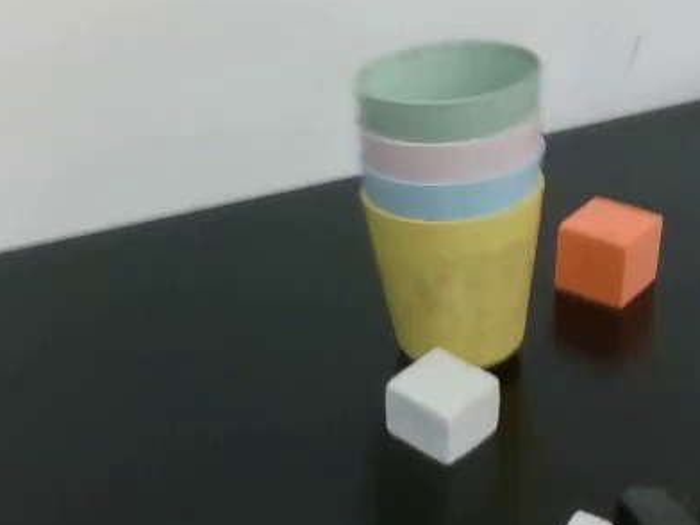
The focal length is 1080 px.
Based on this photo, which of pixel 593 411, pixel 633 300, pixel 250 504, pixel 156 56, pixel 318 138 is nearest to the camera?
pixel 250 504

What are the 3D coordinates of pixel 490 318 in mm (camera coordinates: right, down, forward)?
(62, 25, 486)

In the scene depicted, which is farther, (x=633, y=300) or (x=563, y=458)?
(x=633, y=300)

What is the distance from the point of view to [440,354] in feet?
1.550

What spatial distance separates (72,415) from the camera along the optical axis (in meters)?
0.486

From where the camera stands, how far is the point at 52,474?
45.1 cm

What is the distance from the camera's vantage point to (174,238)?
631 mm

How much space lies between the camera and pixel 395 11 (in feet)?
2.156

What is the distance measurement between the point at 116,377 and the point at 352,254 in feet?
0.521

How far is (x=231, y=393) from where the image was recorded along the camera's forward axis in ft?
1.627

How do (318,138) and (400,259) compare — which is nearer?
(400,259)

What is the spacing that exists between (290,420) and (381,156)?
123mm

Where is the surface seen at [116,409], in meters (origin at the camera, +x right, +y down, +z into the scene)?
(-0.106, 0.067, 0.488)

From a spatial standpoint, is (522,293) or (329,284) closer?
(522,293)

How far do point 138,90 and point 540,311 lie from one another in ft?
0.848

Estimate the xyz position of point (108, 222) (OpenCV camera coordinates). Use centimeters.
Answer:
(-14.6, -2.4, 65.1)

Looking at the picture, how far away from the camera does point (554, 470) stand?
1.457ft

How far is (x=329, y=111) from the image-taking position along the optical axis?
2.208 ft

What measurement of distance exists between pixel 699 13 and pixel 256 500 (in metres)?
0.485

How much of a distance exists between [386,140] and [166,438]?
0.526 ft

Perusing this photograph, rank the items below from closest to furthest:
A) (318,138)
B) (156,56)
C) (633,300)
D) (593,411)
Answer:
1. (593,411)
2. (633,300)
3. (156,56)
4. (318,138)

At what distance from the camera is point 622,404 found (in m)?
0.479

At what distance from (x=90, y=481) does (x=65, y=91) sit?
249 millimetres
